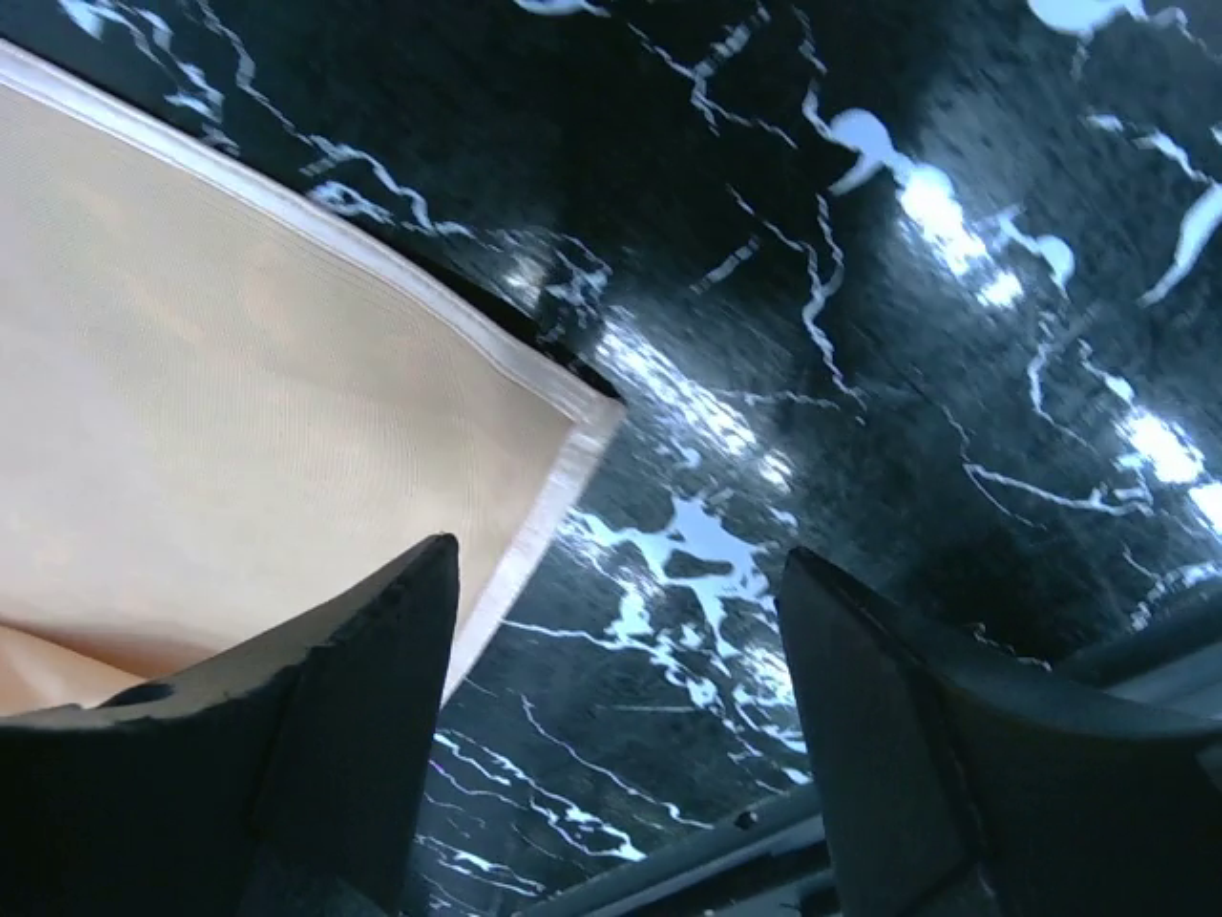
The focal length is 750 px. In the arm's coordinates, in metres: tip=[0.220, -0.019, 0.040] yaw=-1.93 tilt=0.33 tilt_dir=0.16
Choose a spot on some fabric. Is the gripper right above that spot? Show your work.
Fabric: at (249, 402)
Where the gripper would land: (634, 473)
Gap right in the picture: about -0.094 m
Gap up in the picture: about 0.013 m
Picture right, in the arm's axes = (cos(yaw), sin(yaw)) = (cos(-1.93), sin(-1.93)) = (-0.352, -0.936)
Picture up, in the arm's axes = (-sin(yaw), cos(yaw)) = (0.936, -0.352)
Move = gap right * picture right + gap up * picture up = -0.094 * (-0.352, -0.936) + 0.013 * (0.936, -0.352) = (0.045, 0.083) m
Target = tip + move = (0.220, -0.019) + (0.045, 0.083) = (0.265, 0.064) m
Distance to move = sqrt(0.045^2 + 0.083^2) = 0.094 m
Lined up (within 0.02 m)? 0.094 >= 0.02, so no
